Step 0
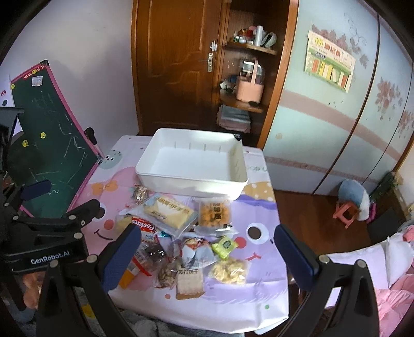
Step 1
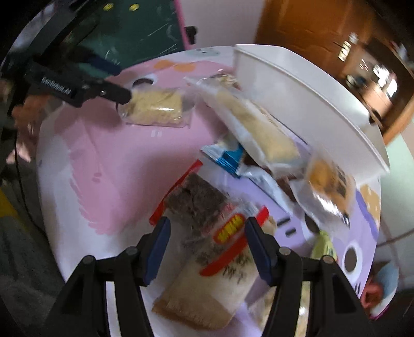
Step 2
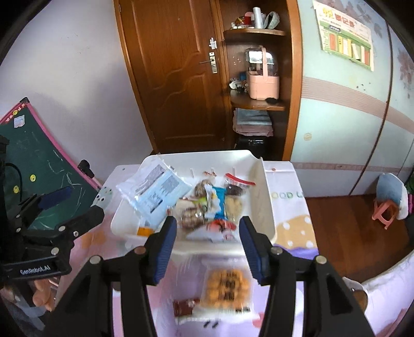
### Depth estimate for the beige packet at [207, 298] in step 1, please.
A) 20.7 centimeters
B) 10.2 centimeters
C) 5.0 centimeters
B)

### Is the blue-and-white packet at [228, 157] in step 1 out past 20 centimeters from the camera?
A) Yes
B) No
B)

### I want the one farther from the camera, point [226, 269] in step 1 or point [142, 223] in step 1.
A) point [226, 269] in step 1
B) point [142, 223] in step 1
B)

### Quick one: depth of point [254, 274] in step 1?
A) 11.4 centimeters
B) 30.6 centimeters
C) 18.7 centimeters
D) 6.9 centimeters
A)

